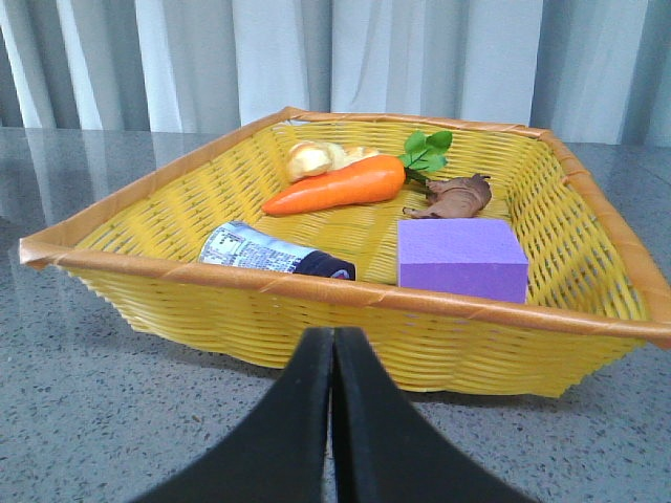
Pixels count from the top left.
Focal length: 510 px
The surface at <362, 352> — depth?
I'd estimate 99 millimetres.
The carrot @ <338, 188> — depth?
I'd estimate 457 millimetres.
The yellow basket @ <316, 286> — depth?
I'd estimate 210 millimetres.
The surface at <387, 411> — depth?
I'd estimate 79 millimetres.
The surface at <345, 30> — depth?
I'd estimate 679 millimetres.
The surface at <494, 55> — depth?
I'd estimate 680 millimetres.
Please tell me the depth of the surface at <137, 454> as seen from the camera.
Around 234 millimetres.
